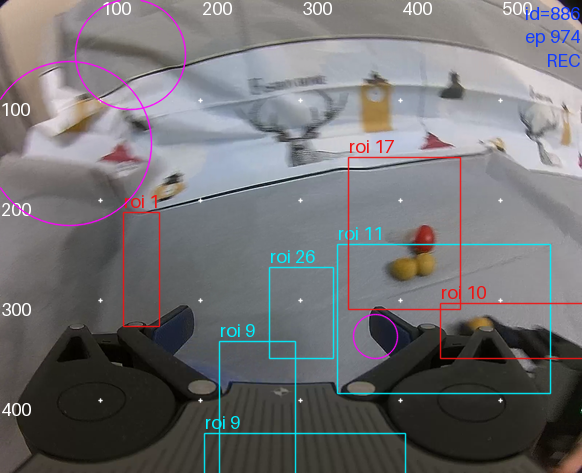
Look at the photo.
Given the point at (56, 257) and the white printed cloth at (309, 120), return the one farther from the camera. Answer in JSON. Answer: {"result": "white printed cloth at (309, 120)"}
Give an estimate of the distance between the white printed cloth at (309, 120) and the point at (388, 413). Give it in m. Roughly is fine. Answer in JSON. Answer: {"result_m": 0.48}
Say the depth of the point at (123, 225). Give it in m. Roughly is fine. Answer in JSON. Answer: {"result_m": 0.35}
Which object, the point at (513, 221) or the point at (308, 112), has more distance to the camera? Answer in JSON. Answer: {"result": "point at (308, 112)"}
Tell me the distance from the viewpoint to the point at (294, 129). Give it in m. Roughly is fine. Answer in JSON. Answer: {"result_m": 0.46}
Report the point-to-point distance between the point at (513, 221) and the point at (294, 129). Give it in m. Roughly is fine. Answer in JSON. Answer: {"result_m": 0.41}
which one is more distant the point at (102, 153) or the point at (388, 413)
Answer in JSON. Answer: {"result": "point at (102, 153)"}
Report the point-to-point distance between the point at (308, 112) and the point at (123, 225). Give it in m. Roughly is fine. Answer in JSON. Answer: {"result_m": 0.36}
